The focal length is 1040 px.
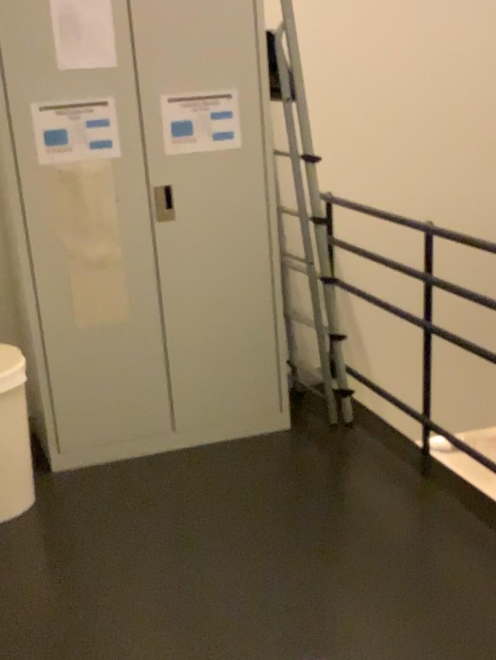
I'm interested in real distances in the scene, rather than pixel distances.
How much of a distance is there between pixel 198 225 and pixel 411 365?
979 mm

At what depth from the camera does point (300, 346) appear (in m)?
4.26

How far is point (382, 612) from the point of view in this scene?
2.86 metres

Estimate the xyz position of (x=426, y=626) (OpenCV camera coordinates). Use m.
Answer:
(0.48, 0.81, 2.77)

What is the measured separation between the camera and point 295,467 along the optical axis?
12.8 ft

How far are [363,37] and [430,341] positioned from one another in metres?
1.50

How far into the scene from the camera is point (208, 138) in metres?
3.93

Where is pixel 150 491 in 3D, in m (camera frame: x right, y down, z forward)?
(-0.36, 0.59, 3.79)

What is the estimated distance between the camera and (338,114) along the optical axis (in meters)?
4.60

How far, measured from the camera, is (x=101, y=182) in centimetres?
383

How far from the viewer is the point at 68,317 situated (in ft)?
12.8

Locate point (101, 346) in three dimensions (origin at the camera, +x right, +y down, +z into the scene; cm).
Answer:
(-56, 6, 398)

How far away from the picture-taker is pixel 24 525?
11.8 ft

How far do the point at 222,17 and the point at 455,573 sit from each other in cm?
215

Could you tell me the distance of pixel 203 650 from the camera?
2.73m
